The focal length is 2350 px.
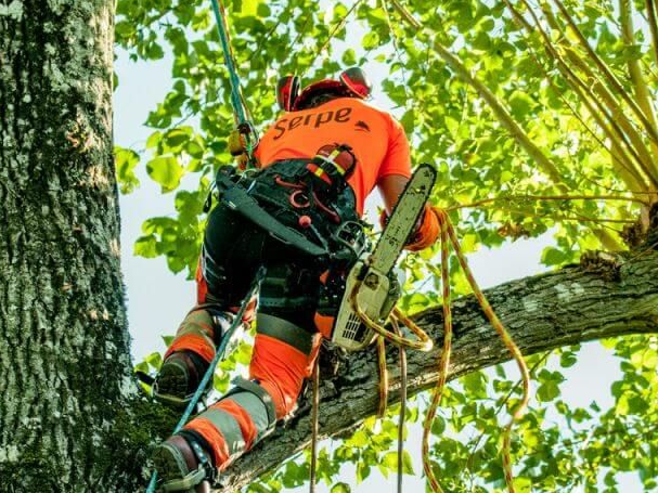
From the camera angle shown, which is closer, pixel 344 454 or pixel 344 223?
pixel 344 223

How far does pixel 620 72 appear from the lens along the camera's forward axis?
11638 millimetres

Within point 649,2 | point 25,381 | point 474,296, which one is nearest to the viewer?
point 25,381

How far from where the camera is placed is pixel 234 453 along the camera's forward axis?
21.2 ft

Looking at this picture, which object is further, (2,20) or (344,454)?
(344,454)

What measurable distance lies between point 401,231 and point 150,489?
5.31 ft

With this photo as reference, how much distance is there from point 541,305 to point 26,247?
228 cm

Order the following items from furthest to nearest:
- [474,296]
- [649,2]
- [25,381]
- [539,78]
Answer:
1. [539,78]
2. [649,2]
3. [474,296]
4. [25,381]

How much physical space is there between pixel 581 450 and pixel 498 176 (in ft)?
4.85

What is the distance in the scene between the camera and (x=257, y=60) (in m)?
12.5

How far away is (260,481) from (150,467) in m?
5.46

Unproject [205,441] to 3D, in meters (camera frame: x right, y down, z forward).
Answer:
(-0.33, 0.51, 6.20)

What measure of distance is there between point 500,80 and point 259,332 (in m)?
4.83

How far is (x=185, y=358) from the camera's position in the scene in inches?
286

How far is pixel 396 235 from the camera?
23.4 feet

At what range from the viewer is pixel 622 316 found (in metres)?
7.95

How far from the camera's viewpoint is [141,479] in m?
5.82

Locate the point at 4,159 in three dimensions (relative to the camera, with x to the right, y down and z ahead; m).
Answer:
(-0.85, -0.23, 6.14)

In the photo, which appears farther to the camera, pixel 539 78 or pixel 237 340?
pixel 539 78

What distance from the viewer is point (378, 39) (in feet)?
41.3

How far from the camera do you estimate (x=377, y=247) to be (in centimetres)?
705

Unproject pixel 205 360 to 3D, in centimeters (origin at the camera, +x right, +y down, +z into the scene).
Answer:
(-39, 36, 745)

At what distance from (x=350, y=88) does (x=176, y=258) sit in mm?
2787
